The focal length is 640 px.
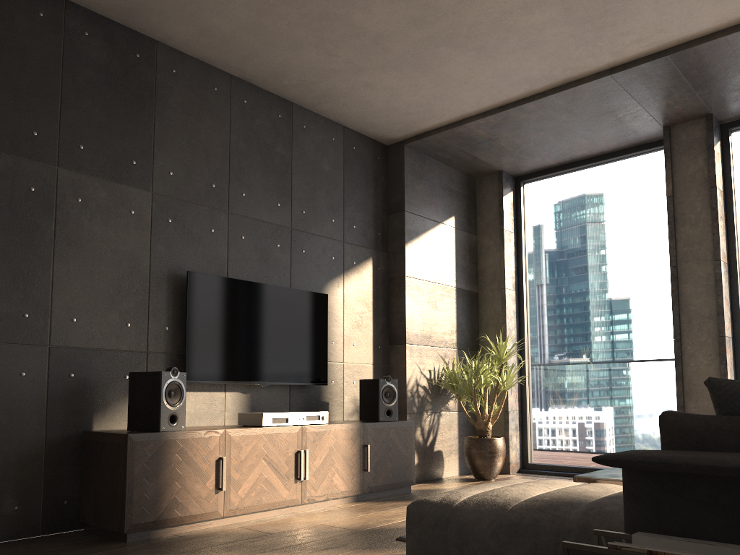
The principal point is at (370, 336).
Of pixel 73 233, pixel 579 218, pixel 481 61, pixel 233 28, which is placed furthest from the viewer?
pixel 579 218

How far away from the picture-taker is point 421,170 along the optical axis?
593cm

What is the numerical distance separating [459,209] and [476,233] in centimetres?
36

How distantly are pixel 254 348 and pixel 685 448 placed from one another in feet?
10.5

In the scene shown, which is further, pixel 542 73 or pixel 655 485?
pixel 542 73

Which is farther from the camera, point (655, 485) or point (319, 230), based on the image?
point (319, 230)

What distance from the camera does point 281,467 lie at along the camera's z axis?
13.2 ft

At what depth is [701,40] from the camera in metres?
4.14

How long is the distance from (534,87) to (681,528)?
12.8 ft

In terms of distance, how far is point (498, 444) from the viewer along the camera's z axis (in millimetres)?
5603

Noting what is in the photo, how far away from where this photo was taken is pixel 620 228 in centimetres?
587

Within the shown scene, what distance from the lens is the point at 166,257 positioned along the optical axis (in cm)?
410

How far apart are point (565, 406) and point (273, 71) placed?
3.94m

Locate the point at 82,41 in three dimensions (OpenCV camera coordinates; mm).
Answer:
(-1703, -1741, 3774)

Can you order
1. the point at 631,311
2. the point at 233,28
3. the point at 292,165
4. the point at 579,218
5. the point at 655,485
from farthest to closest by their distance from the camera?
the point at 579,218
the point at 631,311
the point at 292,165
the point at 233,28
the point at 655,485

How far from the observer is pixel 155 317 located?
13.1ft

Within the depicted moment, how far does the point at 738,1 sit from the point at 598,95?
45.6 inches

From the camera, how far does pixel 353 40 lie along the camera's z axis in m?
4.16

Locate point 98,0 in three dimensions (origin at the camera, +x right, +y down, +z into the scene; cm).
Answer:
(-159, -197, 374)

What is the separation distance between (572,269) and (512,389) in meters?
1.29

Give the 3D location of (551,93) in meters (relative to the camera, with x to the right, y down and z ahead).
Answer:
(1.37, -1.83, 4.83)

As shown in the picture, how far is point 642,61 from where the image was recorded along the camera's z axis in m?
4.38
